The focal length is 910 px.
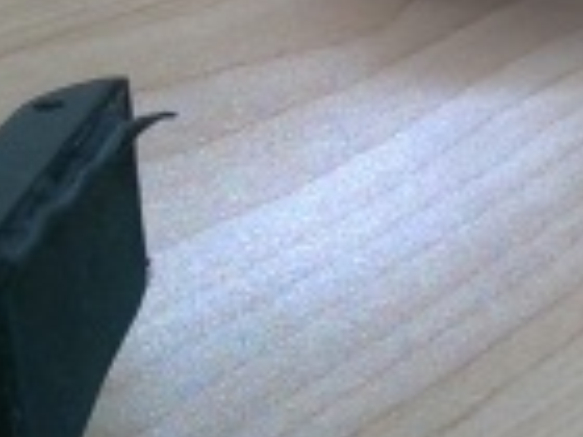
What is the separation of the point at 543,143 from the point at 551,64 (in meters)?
0.02

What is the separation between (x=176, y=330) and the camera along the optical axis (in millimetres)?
135

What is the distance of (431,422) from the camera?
0.448 feet

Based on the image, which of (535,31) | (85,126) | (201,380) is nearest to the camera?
(85,126)

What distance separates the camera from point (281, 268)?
14.3 centimetres

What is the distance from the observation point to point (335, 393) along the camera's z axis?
0.445 ft

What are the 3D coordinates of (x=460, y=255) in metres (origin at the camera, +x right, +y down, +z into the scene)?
(0.028, 0.006, 0.150)

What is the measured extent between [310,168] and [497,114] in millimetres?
39

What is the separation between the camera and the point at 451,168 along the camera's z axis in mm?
157

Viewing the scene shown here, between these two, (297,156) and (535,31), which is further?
(535,31)

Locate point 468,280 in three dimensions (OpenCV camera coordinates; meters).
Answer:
(0.030, 0.010, 0.148)

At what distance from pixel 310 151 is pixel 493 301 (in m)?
0.04

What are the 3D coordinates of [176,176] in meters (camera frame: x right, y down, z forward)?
(-0.018, -0.007, 0.146)

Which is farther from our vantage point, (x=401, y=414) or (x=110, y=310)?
(x=401, y=414)

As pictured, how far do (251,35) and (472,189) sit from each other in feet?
0.16

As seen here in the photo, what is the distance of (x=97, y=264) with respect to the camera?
0.09 meters

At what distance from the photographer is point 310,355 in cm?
13.7

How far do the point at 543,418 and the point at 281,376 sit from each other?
0.04 m

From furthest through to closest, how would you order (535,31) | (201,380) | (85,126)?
(535,31), (201,380), (85,126)

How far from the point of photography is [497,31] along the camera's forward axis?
17.4 centimetres

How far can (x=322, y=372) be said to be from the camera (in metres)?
0.14
